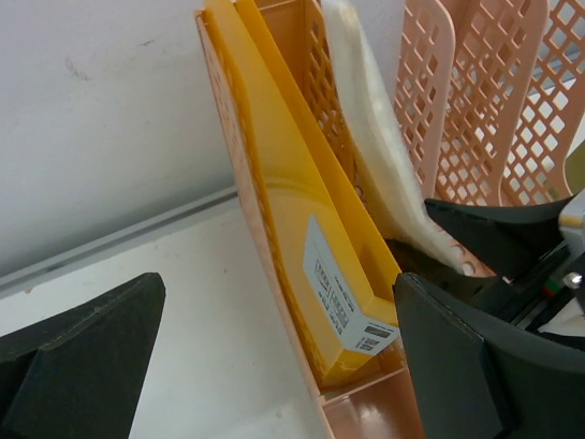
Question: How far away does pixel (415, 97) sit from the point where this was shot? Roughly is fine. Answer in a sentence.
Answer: Pixel (415, 97) has a depth from the camera of 36 centimetres.

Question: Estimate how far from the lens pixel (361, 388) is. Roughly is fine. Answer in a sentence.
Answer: Along the camera's viewing axis, pixel (361, 388) is 39 centimetres out.

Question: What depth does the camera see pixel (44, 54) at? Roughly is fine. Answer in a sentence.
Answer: Along the camera's viewing axis, pixel (44, 54) is 34 centimetres out.

